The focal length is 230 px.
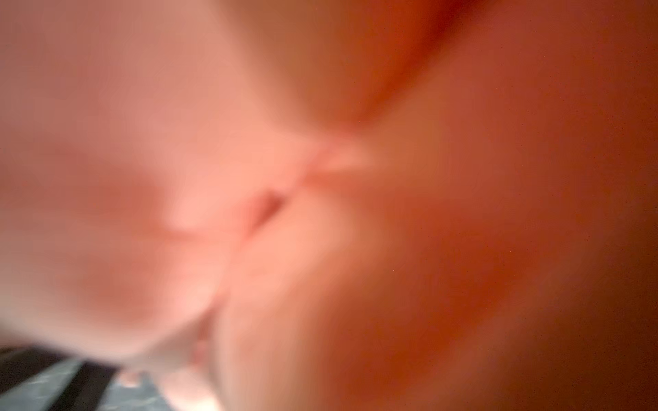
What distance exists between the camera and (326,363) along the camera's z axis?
86mm

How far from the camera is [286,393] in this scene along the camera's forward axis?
6.1 centimetres

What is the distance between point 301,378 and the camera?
3.43 inches

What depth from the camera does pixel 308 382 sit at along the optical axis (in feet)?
0.283

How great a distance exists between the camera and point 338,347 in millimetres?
86

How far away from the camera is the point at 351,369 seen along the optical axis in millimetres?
82

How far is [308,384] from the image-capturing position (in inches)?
3.38

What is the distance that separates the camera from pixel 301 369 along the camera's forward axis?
0.289 ft

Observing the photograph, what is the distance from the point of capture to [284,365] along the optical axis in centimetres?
9.3
